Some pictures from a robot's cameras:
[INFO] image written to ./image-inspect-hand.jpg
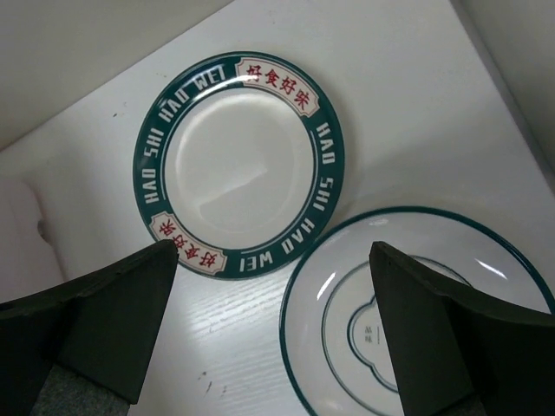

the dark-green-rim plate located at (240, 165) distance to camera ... 277mm
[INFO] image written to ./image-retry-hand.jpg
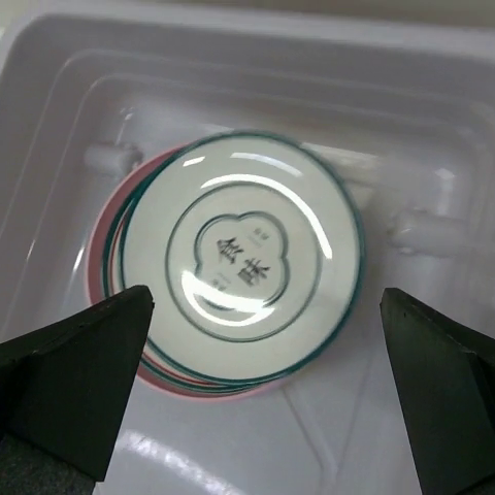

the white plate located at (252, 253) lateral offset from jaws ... 16mm left
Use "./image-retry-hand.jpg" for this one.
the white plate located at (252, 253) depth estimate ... 306mm
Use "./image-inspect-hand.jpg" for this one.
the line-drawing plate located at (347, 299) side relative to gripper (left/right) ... right
